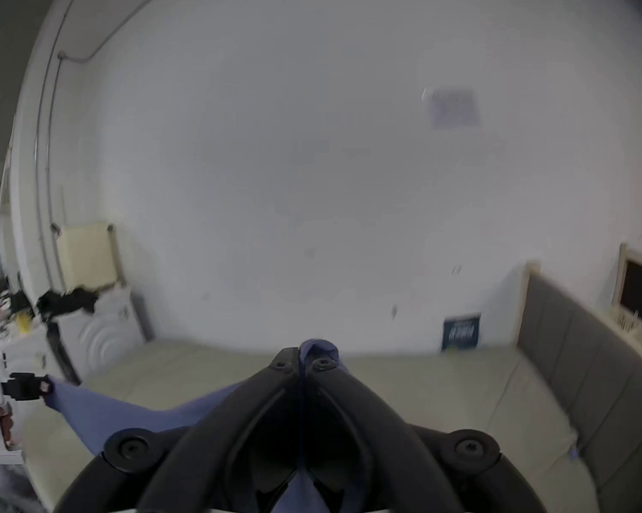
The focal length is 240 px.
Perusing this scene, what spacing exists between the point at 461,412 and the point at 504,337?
0.52m

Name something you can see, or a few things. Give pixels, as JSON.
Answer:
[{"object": "shirt", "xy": [317, 347]}, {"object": "grey padded headboard", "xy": [583, 372]}]

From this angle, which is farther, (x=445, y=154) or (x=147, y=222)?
(x=147, y=222)

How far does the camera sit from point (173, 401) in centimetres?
74.0

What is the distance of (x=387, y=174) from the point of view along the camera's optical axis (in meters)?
0.89

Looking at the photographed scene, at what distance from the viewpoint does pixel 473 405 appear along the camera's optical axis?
585 millimetres

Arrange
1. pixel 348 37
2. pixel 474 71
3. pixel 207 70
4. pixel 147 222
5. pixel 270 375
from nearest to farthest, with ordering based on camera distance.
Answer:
pixel 270 375 → pixel 474 71 → pixel 348 37 → pixel 207 70 → pixel 147 222

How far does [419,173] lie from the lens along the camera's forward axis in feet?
2.82

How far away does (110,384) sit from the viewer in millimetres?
757

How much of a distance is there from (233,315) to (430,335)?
0.98m

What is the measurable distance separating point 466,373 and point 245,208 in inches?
45.77

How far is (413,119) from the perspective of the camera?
810 mm

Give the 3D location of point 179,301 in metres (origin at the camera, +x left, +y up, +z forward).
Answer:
(0.855, -0.282, 1.295)

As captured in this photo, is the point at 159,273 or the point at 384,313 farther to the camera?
the point at 159,273

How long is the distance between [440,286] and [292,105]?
0.98 m

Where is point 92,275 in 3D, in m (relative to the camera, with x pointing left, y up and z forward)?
(1.478, -0.140, 1.100)

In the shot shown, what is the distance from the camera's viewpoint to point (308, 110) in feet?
2.92

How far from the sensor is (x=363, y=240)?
0.97 metres
